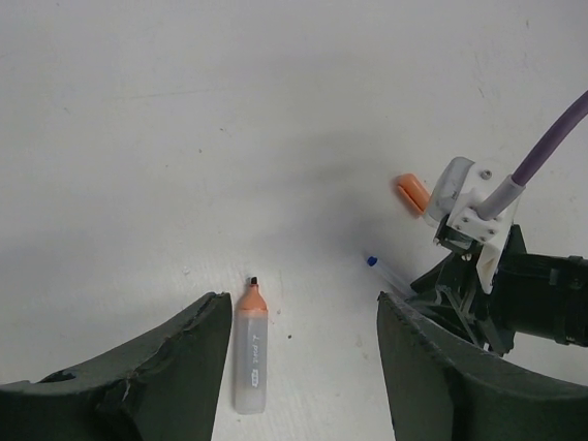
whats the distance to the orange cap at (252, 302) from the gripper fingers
About 17.0 centimeters.
